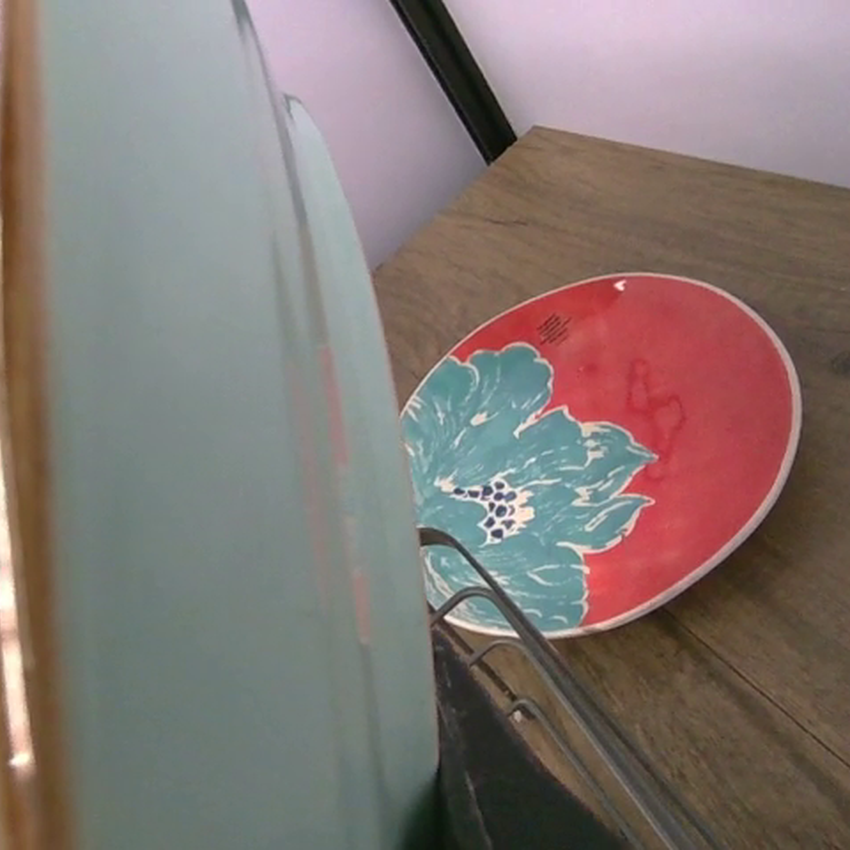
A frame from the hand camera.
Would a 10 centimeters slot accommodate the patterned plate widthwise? No.
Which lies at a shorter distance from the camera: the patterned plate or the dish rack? dish rack
